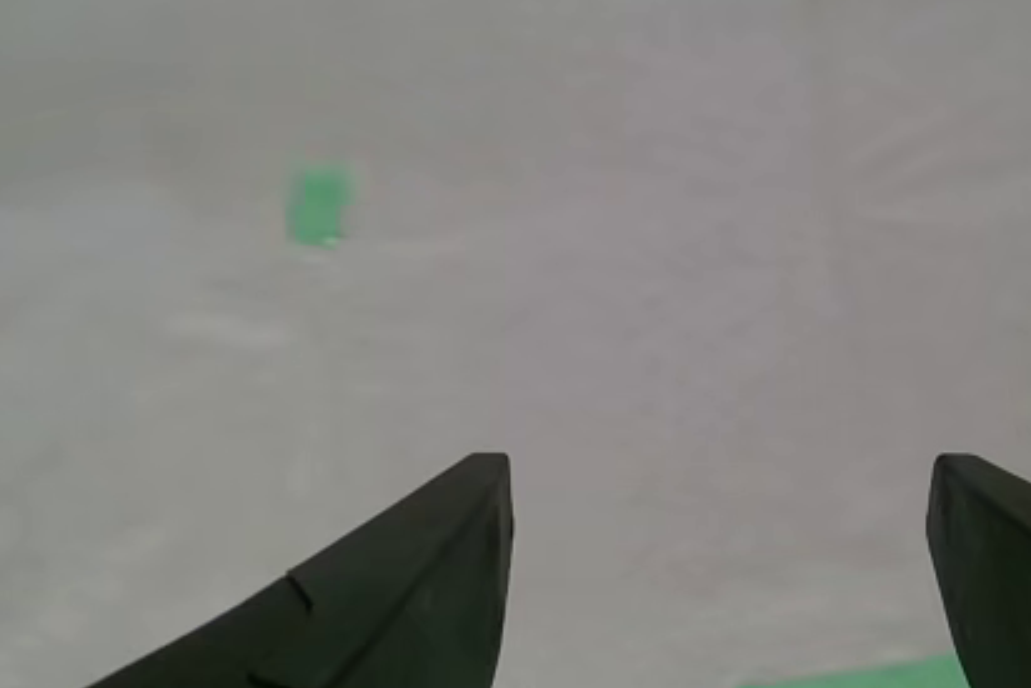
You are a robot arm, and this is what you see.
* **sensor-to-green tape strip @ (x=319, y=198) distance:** 33 centimeters
